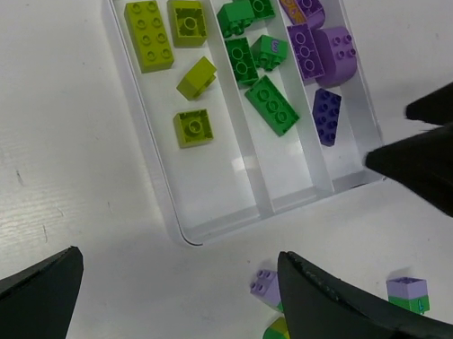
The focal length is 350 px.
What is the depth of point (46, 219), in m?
0.33
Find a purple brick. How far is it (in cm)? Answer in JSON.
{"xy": [334, 46], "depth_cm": 39.3}
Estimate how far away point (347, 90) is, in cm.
42.9
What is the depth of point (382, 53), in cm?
47.0
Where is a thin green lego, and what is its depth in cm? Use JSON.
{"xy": [185, 13], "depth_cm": 36.1}
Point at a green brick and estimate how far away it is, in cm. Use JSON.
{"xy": [143, 15], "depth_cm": 34.7}
